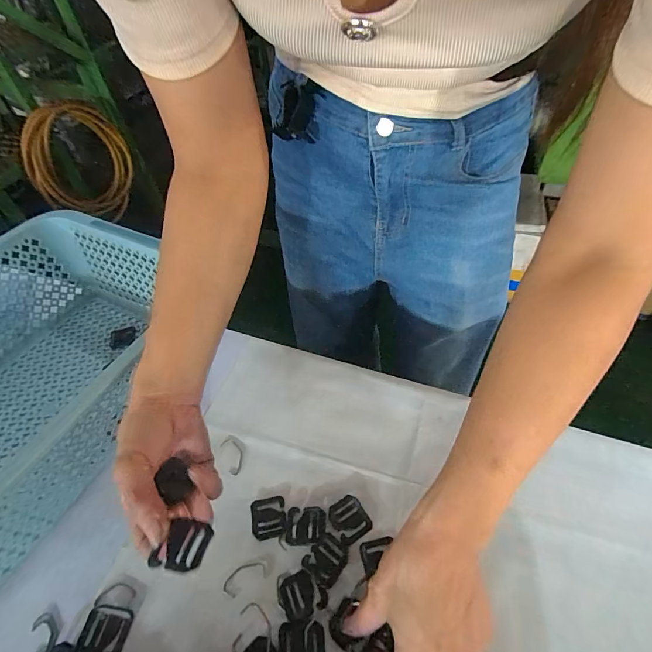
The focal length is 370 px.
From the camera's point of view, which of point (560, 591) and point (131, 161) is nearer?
point (560, 591)

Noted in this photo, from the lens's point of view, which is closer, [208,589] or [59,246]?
[208,589]

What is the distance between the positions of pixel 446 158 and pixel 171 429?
36.8 cm

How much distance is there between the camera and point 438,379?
574 mm

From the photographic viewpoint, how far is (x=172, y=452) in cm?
29.1

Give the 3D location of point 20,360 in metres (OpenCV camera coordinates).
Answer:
(-0.394, 0.044, 0.472)

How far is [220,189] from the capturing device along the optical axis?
0.305 meters

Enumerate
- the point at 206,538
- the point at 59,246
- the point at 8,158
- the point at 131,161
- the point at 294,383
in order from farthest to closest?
1. the point at 131,161
2. the point at 8,158
3. the point at 59,246
4. the point at 294,383
5. the point at 206,538

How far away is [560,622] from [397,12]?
428 mm

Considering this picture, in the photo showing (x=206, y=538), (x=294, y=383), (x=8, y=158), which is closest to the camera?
(x=206, y=538)

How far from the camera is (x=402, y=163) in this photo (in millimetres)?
375

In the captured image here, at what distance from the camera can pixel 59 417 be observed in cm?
41.2

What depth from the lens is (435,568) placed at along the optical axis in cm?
22.7

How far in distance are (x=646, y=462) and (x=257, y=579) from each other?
372mm

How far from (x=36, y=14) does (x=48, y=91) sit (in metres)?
0.234

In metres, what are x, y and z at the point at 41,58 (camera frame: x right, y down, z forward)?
(-0.989, -0.928, 1.270)

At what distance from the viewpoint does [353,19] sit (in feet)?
0.660

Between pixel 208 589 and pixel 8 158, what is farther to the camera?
pixel 8 158

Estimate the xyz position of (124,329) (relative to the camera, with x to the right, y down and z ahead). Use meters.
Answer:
(-0.271, 0.005, 0.492)

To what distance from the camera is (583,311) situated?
231 mm

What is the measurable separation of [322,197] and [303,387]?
238 millimetres

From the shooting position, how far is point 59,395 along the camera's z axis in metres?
0.432

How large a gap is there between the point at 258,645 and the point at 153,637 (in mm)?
84
